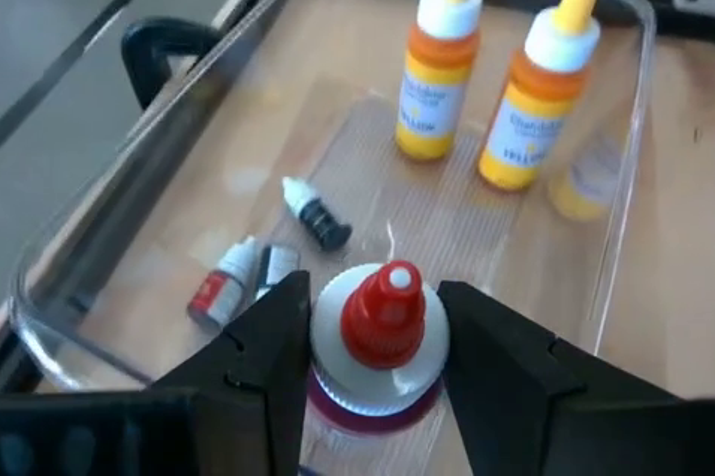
**How far is the red-capped food coloring bottle seen at (x=379, y=318) laterally from where the fingertips are?**
Left 0.003 metres

